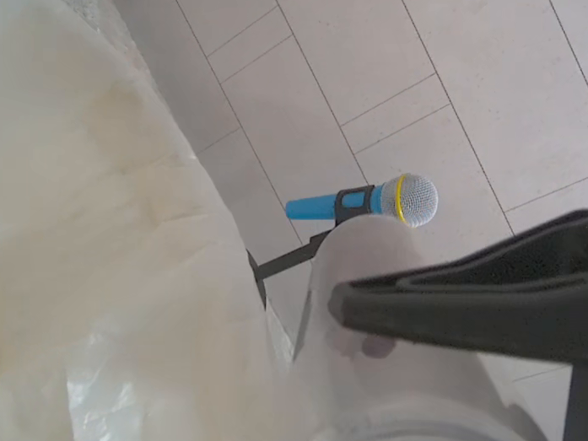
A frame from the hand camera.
Of the point at (517, 137) and the point at (54, 109), the one sitting further away is the point at (517, 137).
When the point at (197, 240) and the point at (579, 193) are compared by camera distance, the farther is the point at (579, 193).
Measured from the camera, the closer of the point at (477, 130) and the point at (216, 110) is the point at (477, 130).
The point at (243, 334) has a depth from the camera of 17.9 cm.
Measured in 3D, the distance from the point at (477, 130) to the point at (197, 240) is 52.8 cm.
The distance from the point at (517, 137) to the point at (579, 193) is 8.5 cm.
